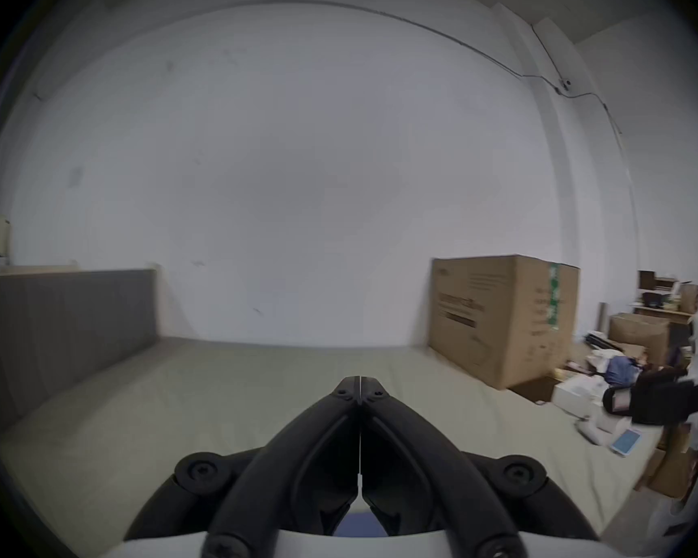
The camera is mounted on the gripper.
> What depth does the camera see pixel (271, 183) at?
42.4 inches.
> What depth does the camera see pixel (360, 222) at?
46.0 inches.
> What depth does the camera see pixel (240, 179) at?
41.1 inches.
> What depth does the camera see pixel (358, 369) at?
34.9 inches.
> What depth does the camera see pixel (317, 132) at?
43.2 inches.
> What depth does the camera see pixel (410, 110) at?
46.6 inches.
